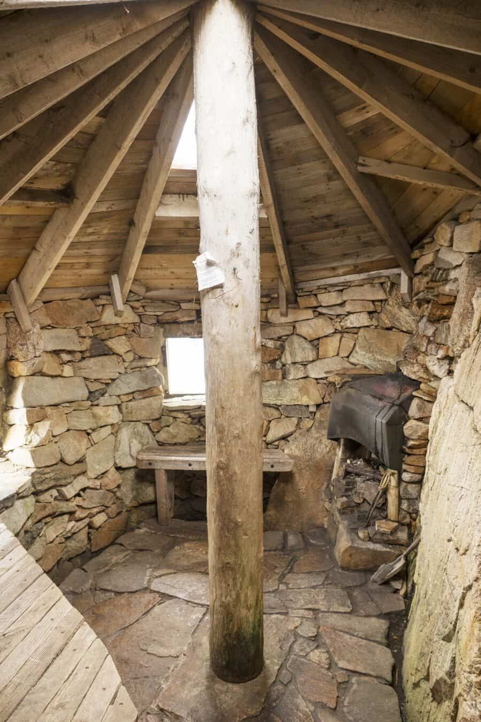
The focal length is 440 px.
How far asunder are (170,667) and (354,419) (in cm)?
215

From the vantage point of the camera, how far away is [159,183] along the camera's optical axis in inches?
108

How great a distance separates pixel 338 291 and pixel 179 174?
70.0 inches

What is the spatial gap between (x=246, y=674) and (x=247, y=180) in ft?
7.66

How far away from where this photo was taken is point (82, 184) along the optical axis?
2.72m

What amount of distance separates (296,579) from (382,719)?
1239mm

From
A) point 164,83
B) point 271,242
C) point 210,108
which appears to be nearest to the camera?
point 210,108

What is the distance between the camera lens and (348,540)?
3.37 metres

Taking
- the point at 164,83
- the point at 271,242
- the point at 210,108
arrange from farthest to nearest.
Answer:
the point at 271,242 → the point at 164,83 → the point at 210,108

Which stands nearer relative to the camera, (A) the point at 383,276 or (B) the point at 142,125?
(B) the point at 142,125

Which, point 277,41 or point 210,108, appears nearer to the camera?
point 210,108

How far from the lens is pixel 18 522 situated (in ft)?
10.6

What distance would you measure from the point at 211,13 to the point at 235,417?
1648 mm

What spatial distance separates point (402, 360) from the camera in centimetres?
362

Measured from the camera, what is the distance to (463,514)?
185cm

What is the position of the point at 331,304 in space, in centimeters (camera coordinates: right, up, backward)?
(84, 52, -405)

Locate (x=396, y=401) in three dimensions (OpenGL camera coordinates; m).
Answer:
(1.17, -0.31, -3.30)

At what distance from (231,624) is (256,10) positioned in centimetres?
273

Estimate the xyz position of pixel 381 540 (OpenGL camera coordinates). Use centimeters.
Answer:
(106, -135, -331)

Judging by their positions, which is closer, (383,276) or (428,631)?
(428,631)

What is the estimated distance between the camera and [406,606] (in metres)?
2.94

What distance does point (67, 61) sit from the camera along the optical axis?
1613 mm

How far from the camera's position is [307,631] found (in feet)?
9.00
